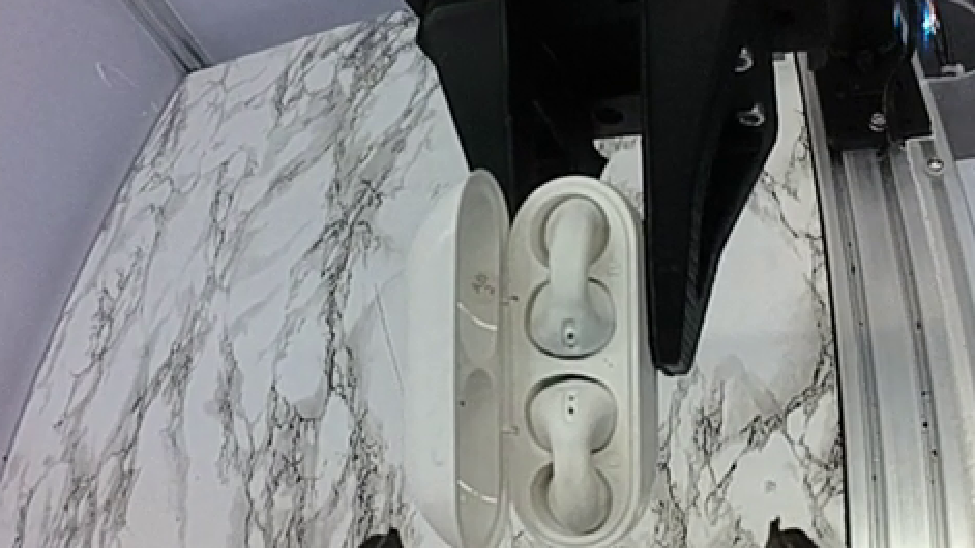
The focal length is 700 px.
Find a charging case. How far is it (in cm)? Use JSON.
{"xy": [475, 460], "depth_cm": 10.3}
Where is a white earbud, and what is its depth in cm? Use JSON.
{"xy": [572, 414], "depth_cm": 10.9}
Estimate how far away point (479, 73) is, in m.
0.139
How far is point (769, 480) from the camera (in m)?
0.312
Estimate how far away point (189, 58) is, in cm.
80.2
